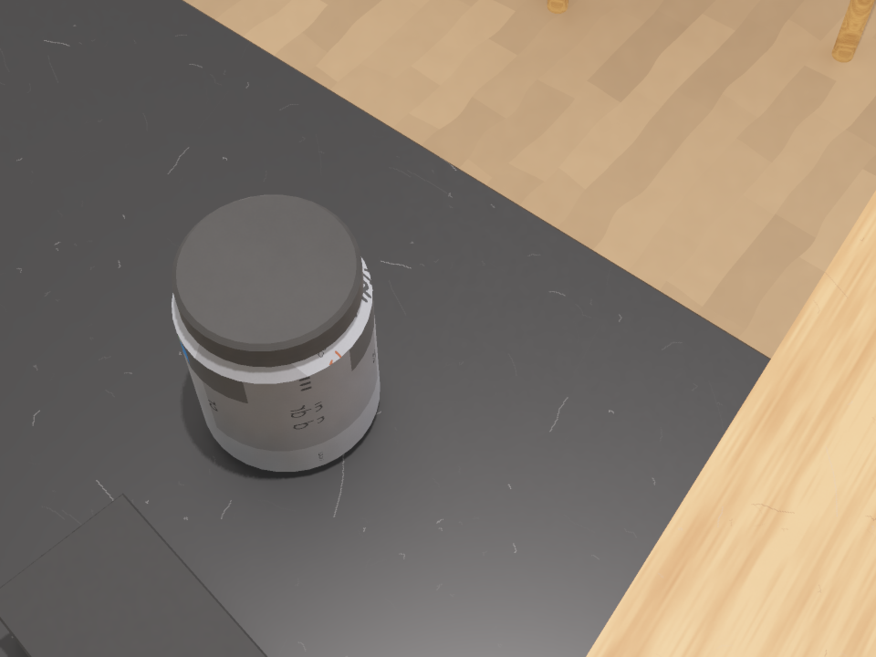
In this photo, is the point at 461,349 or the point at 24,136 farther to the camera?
the point at 24,136

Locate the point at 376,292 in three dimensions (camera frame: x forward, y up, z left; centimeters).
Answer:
(59.3, 1.6, 2.8)

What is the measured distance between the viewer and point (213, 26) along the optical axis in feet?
2.237

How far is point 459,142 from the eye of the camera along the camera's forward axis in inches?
63.96

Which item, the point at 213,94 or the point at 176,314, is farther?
the point at 213,94

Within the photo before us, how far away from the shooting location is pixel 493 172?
5.247ft

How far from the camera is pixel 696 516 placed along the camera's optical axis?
0.534 m

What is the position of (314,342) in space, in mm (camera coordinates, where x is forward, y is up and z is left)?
(468, -5, 45)

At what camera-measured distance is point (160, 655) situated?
1.513ft

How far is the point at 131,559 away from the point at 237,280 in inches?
4.35

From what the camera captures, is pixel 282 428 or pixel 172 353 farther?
pixel 172 353

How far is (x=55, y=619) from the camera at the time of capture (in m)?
0.468

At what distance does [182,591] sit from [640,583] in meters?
0.180

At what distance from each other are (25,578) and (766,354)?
1116 mm

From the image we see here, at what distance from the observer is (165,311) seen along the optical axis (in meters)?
0.588

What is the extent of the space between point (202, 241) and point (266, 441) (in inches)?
3.36

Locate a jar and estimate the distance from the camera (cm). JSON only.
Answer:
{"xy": [277, 331], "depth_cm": 46.4}

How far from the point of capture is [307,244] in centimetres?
48.5
